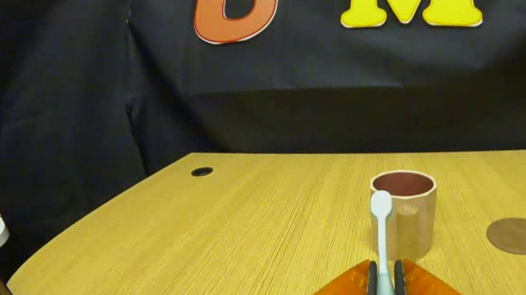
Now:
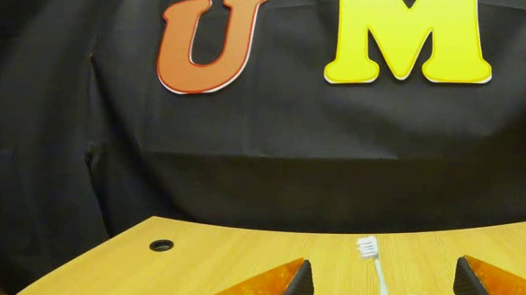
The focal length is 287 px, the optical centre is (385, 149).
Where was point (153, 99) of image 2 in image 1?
[191, 50]
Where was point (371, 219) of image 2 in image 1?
[380, 138]
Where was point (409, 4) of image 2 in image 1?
out of view
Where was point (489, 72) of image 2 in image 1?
[480, 17]
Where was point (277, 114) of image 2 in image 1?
[303, 55]
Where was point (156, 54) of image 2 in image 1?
[192, 13]
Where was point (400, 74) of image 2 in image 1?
[404, 19]
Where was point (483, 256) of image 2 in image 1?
[473, 170]
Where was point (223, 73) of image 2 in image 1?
[255, 24]
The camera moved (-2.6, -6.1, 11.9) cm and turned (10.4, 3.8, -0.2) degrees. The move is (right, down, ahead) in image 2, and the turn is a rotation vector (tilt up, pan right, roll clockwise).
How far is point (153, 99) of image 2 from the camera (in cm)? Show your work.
Same point in image 1: (191, 50)
Lens distortion: too large to triangulate
Depth by eye ≈ 48.8 cm
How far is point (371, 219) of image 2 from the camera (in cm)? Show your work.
Same point in image 1: (380, 138)
Lens distortion: too large to triangulate
Depth by eye ≈ 57.0 cm
